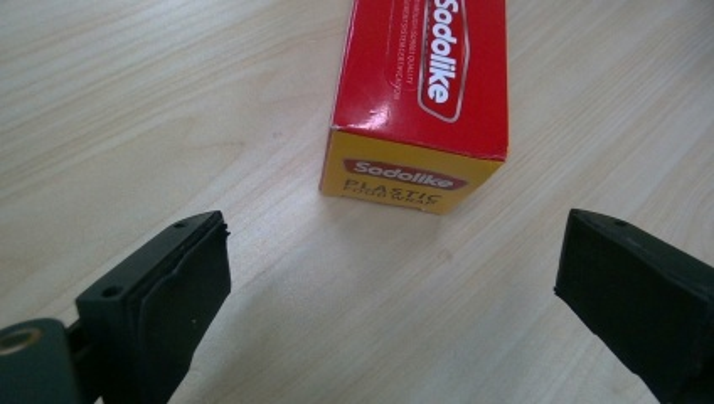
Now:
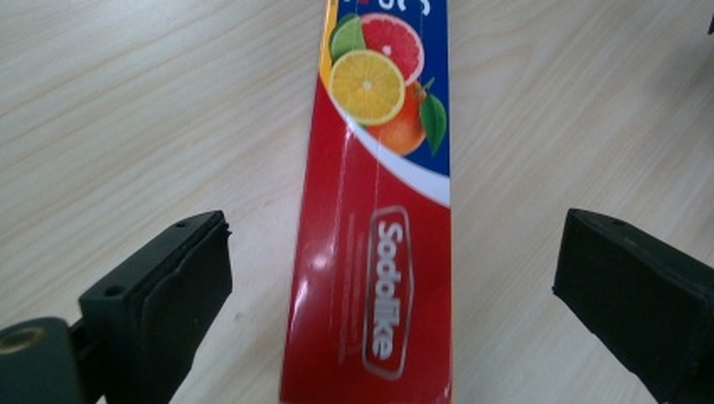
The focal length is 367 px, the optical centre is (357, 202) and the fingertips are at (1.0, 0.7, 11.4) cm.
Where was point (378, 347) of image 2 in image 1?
[433, 93]
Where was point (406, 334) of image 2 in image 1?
[462, 88]
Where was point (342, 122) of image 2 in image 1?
out of view
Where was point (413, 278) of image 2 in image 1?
[468, 45]
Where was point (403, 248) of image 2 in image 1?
[458, 18]
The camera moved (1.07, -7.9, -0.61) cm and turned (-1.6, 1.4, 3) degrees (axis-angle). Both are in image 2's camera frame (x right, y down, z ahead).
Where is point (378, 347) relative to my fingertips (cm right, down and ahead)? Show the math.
In image 1: (433, 93)
Lens distortion: small
Without the rotation = (433, 93) rotated by (1.6, -1.4, -3) degrees = (418, 79)
Disparity in y = 79 − 347 = -268 px
Pixels from centre = 79 − 202 = -123 px
Depth = (focal length × move down − pixels from centre × move ahead) ÷ disparity = (367 × (-7.9) − (-123) × (-0.61)) ÷ (-268) = (-2899.3 − 75.03) ÷ (-268) = -2974.33 ÷ (-268) = 11.1 cm
Right of the camera = (x − centre x) × depth ÷ focal length = (378 − 357) × 11.1 ÷ 367 = 0.6 cm
Down from the camera = (y − centre y) × depth ÷ focal length = (347 − 202) × 11.1 ÷ 367 = 4.4 cm
From the fingertips = (right, down, depth) − fingertips = (0.6, 4.4, 11.1) − (1.0, 0.7, 11.4) = (-0.4, 3.7, -0.3) cm
Is that point where the fingertips would close? no
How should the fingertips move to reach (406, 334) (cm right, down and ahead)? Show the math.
In image 1: (462, 88)
Lens distortion: small
Without the rotation = (462, 88) rotated by (1.6, -1.4, -3) degrees = (447, 72)
Disparity in y = 72 − 334 = -262 px
Pixels from centre = 72 − 202 = -130 px
Depth = (focal length × move down − pixels from centre × move ahead) ÷ disparity = (367 × (-7.9) − (-130) × (-0.61)) ÷ (-262) = (-2899.3 − 79.3) ÷ (-262) = -2978.6 ÷ (-262) = 11.4 cm
Right of the camera = (x − centre x) × depth ÷ focal length = (406 − 357) × 11.4 ÷ 367 = 1.5 cm
Down from the camera = (y − centre y) × depth ÷ focal length = (334 − 202) × 11.4 ÷ 367 = 4.1 cm
From the fingertips = (right, down, depth) − fingertips = (1.5, 4.1, 11.4) − (1.0, 0.7, 11.4) = (0.5, 3.4, 0.0) cm
Is that point where the fingertips would close? no
